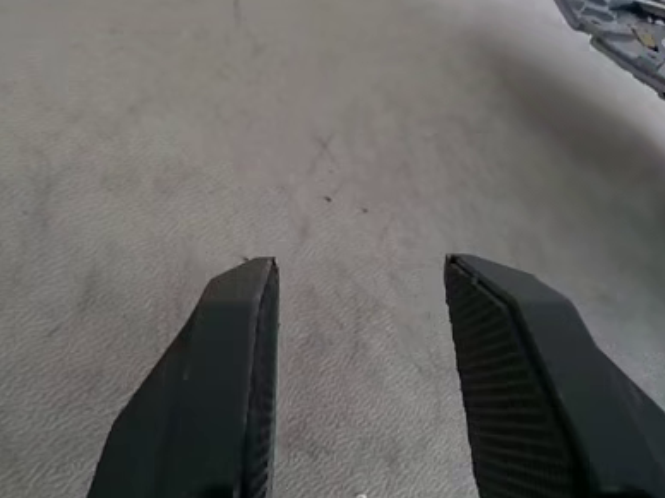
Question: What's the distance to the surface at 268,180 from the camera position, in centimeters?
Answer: 15.6

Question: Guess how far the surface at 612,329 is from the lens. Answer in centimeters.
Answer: 18.0

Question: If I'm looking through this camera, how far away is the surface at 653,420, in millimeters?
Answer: 69

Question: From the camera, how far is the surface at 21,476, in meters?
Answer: 0.097

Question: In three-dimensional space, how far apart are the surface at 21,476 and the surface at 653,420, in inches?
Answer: 3.3

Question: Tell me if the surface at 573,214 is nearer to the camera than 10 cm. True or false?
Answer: false

